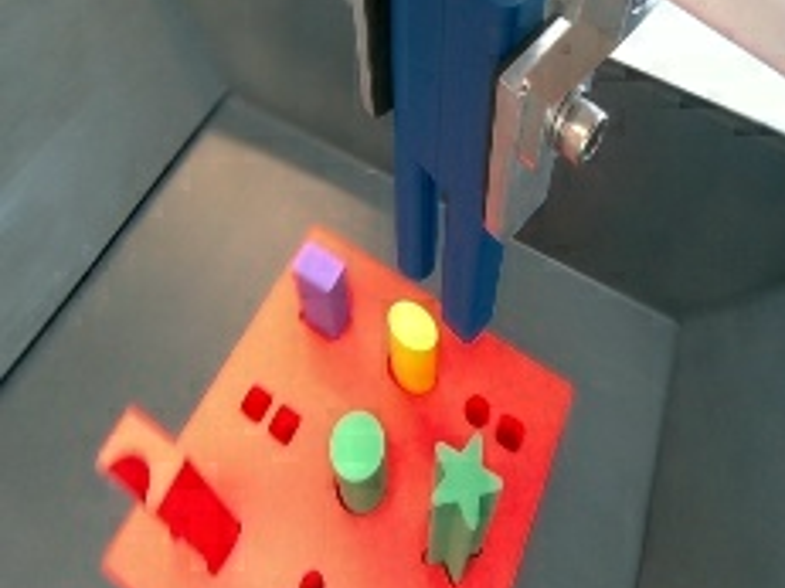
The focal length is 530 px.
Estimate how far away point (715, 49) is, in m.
0.626
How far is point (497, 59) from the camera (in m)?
0.116
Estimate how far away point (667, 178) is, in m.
0.409
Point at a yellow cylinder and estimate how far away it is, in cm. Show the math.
Pixel: (412, 327)
Endpoints: (392, 346), (436, 346)
Span in the image = 436 - 392 = 44 px
Physical span: about 3.0 cm
Depth = focal length * physical span / span in the image = 530 * 3.0 / 44 = 36.1 cm
